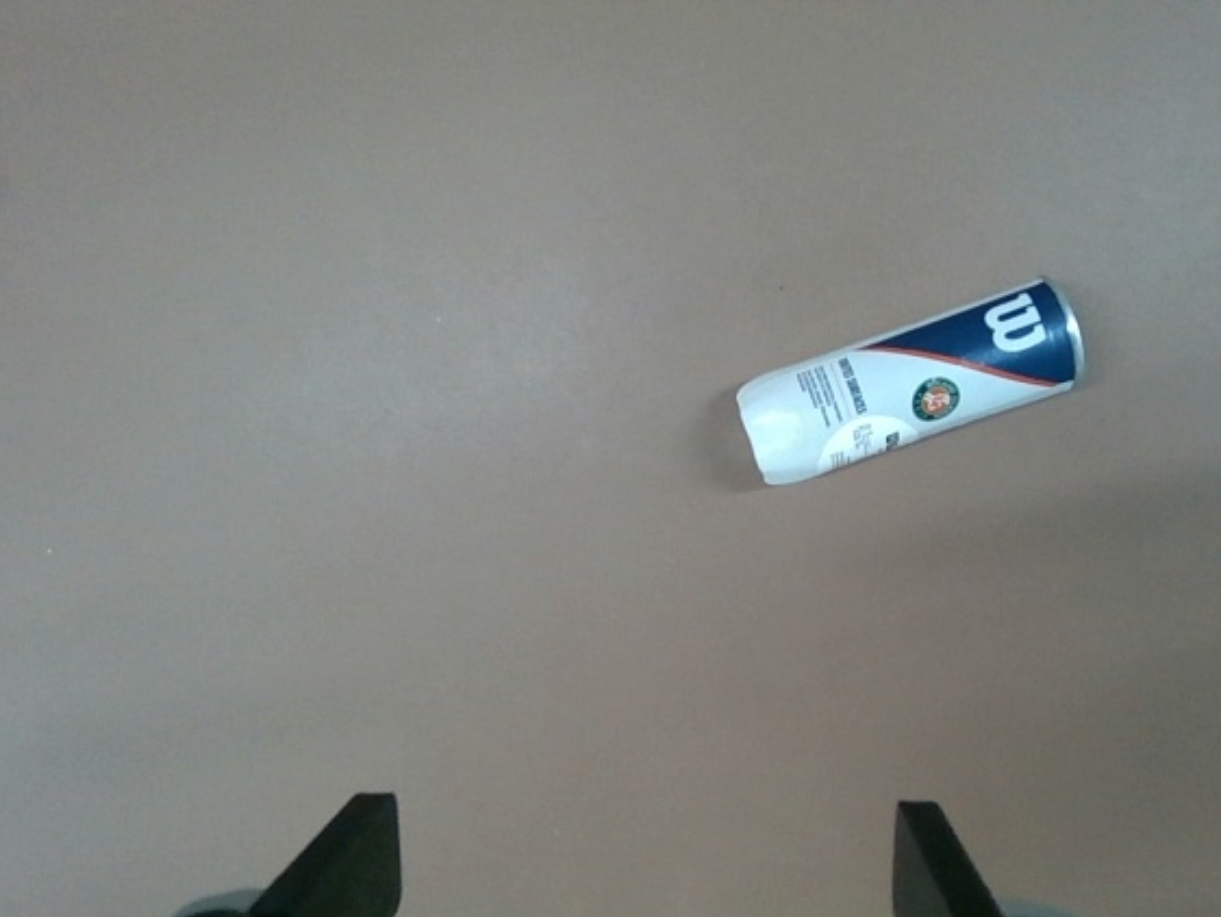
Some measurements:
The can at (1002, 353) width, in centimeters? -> Approx. 6.9 centimeters
